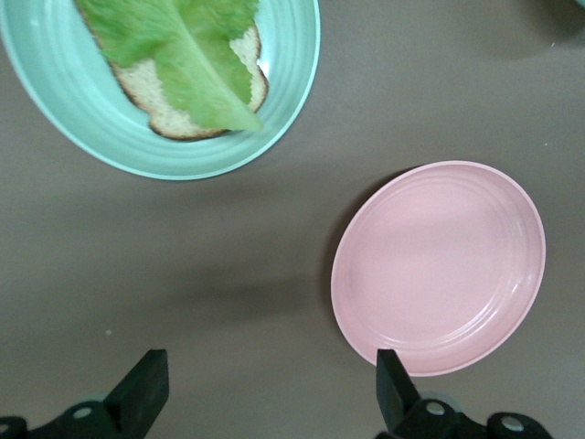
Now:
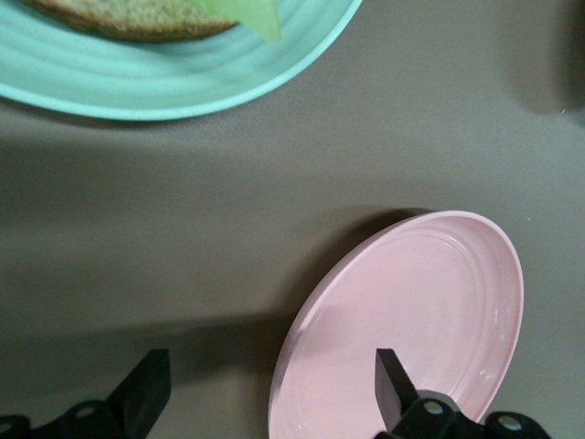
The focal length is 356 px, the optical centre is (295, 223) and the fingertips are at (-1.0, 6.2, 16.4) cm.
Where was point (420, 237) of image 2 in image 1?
[423, 185]
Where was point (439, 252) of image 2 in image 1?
[446, 192]
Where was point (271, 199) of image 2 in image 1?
[307, 191]
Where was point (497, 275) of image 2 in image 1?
[509, 198]
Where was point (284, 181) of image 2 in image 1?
[313, 177]
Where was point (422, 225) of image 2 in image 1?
[416, 177]
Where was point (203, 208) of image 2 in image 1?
[270, 205]
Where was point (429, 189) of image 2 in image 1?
[426, 148]
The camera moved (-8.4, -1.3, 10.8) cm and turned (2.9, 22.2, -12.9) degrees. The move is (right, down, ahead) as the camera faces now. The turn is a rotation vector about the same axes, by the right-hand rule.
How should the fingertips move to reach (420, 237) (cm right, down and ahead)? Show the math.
Same point in image 1: (423, 185)
Lens distortion: small
With the camera's turn undone = (423, 185) rotated by (-2.9, -22.2, 12.9) degrees = (284, 218)
Shift in x = 284 - 420 = -136 px
Pixels from centre = 284 - 295 = -11 px
Depth = (focal length * move right - pixels from centre * move ahead) / shift = (356 * (-8.4) - (-11) * 10.8) / (-136) = (-2990.4 - (-118.8)) / (-136) = -2871.6 / (-136) = 21.1 cm
Right of the camera = (x - centre x) * depth / focal length = (420 - 295) * 21.1 / 356 = 7.4 cm
Down from the camera = (y - centre y) * depth / focal length = (237 - 223) * 21.1 / 356 = 0.8 cm
From the fingertips = (right, down, depth) - fingertips = (7.4, 0.8, 21.1) - (-1.0, 6.2, 16.4) = (8.4, -5.4, 4.7) cm
Between the fingers? no
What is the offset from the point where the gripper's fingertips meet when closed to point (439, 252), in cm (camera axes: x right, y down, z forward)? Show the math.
Same point in image 1: (446, 192)
Lens distortion: small
With the camera's turn undone = (446, 192) rotated by (-2.9, -22.2, 12.9) degrees = (302, 229)
Shift in x = 302 - 439 = -137 px
Pixels from centre = 302 - 295 = 7 px
Depth = (focal length * move right - pixels from centre * move ahead) / shift = (356 * (-8.4) - 7 * 10.8) / (-137) = (-2990.4 - 75.6) / (-137) = -3066 / (-137) = 22.4 cm
Right of the camera = (x - centre x) * depth / focal length = (439 - 295) * 22.4 / 356 = 9.1 cm
Down from the camera = (y - centre y) * depth / focal length = (252 - 223) * 22.4 / 356 = 1.8 cm
From the fingertips = (right, down, depth) - fingertips = (9.1, 1.8, 22.4) - (-1.0, 6.2, 16.4) = (10.1, -4.4, 6.0) cm
Between the fingers? no
